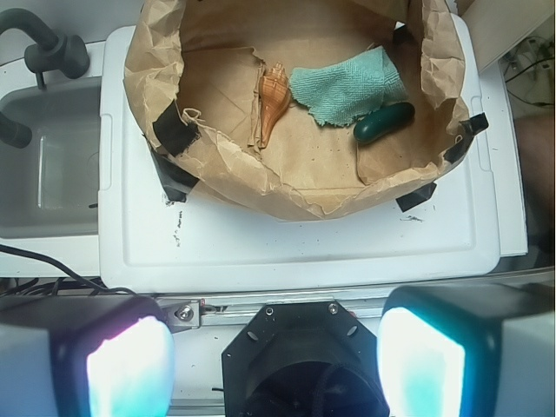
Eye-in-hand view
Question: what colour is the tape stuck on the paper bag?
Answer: black

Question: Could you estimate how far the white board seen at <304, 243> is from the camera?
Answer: 0.287 m.

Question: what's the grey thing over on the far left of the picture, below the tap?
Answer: a sink

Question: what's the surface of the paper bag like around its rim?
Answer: crumpled and creased

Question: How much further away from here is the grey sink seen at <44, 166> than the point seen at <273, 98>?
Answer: 0.106 m.

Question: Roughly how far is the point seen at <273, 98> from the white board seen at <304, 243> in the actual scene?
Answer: 0.146 m.

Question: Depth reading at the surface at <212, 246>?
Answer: 0.291 m.

